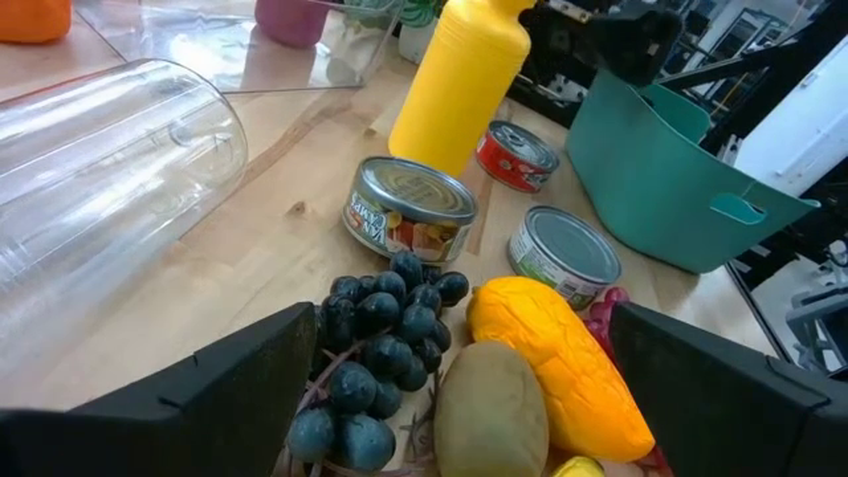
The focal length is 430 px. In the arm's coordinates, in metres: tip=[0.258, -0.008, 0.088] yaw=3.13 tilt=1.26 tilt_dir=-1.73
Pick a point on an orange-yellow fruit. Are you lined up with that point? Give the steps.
Orange-yellow fruit: pixel (522, 317)
Going straight down, the gripper lands at: (375, 438)
Gap right in the image ≈ 0.072 m
Gap up in the image ≈ 0.076 m
Image right, in the arm's axes = (cos(yaw), sin(yaw)) = (cos(3.13), sin(3.13)) = (-1.000, 0.012)
Image up, in the arm's axes = (-sin(yaw), cos(yaw)) = (-0.012, -1.000)
Move = gap right · image right + gap up · image up = 0.072 · (-1.000, 0.012) + 0.076 · (-0.012, -1.000) = (-0.073, -0.075) m
Target = tip + move = (0.258, -0.008) + (-0.073, -0.075) = (0.185, -0.083) m
Distance to move = √((-0.073)² + (-0.075)²) = 0.105 m
Lined up (within 0.02 m)? 0.105 ≥ 0.02, so no
